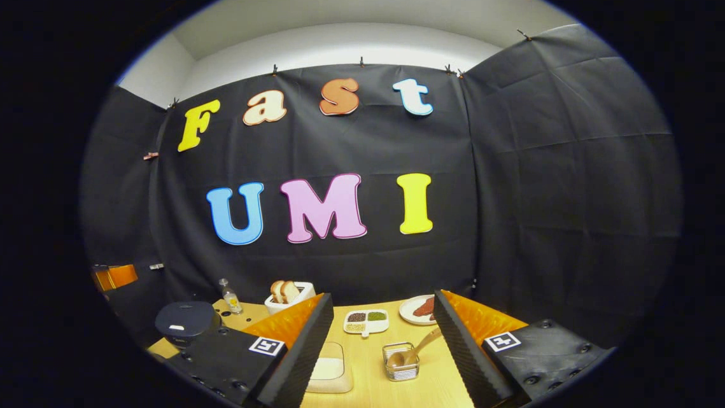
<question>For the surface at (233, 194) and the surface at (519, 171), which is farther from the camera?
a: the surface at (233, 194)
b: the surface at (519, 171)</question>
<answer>a</answer>
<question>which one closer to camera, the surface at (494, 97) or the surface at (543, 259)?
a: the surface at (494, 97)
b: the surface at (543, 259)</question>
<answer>b</answer>
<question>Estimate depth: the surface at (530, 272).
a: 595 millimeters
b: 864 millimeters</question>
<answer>a</answer>
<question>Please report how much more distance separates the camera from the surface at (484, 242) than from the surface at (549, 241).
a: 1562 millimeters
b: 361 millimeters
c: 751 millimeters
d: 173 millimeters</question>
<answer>b</answer>
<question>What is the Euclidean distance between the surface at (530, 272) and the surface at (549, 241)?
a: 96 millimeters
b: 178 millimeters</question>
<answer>b</answer>
